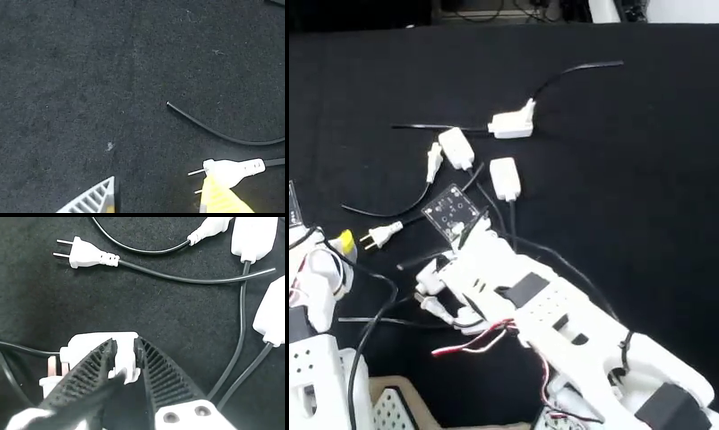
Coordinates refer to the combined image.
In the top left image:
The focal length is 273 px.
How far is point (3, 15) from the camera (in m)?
0.223
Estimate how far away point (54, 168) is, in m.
0.189
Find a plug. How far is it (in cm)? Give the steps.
Location: (228, 170)
Opposite edges: (234, 161), (234, 186)
Size in pixels = 186 - 161 = 25 px
Real size ≈ 1.6 cm
Depth = focal length × real size / size in pixels = 273 × 1.6 / 25 = 17.5 cm
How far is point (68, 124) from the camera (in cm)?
19.8
